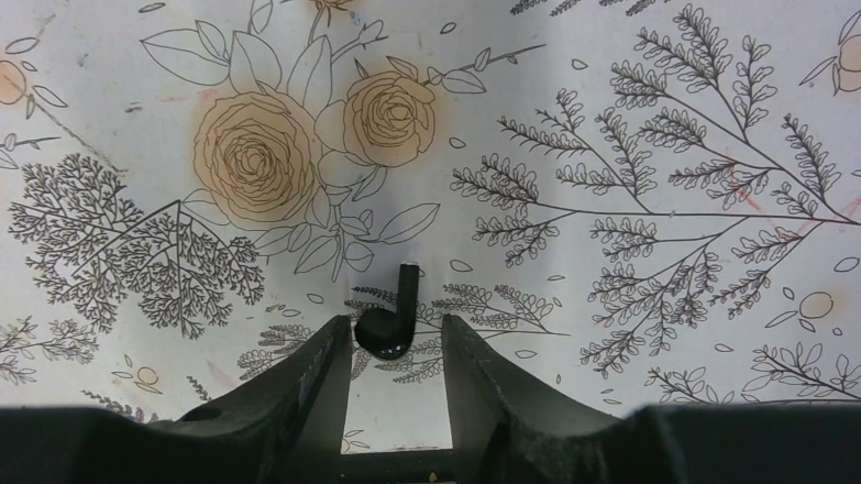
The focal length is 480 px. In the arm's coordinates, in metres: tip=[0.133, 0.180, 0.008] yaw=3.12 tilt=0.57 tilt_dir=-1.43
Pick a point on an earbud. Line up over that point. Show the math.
Earbud: at (383, 325)
Where the gripper would land: (396, 327)
Error right in the picture ≈ -0.005 m
Error up in the picture ≈ 0.000 m
Picture right, in the arm's axes = (cos(yaw), sin(yaw)) = (cos(3.12), sin(3.12)) = (-1.000, 0.022)
Picture up, in the arm's axes = (-sin(yaw), cos(yaw)) = (-0.022, -1.000)
Move = error right · picture right + error up · picture up = -0.005 · (-1.000, 0.022) + 0.000 · (-0.022, -1.000) = (0.005, 0.000) m
Target = tip + move = (0.133, 0.180) + (0.005, 0.000) = (0.138, 0.180) m
Distance to move = √(0.005² + 0.000²) = 0.005 m
Lined up already (within 0.02 m)? 0.005 < 0.02, so yes
